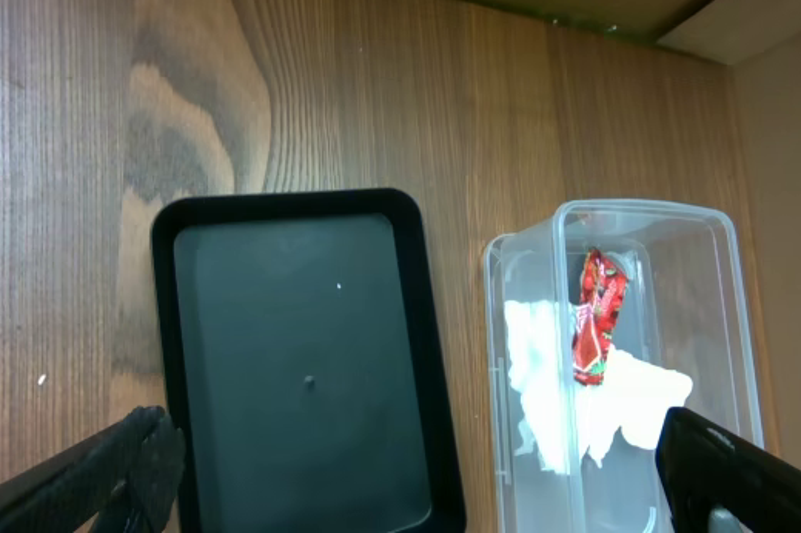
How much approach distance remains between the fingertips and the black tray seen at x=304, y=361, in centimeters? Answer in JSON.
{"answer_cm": 23.0}
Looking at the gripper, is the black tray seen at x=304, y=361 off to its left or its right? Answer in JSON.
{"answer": "left"}
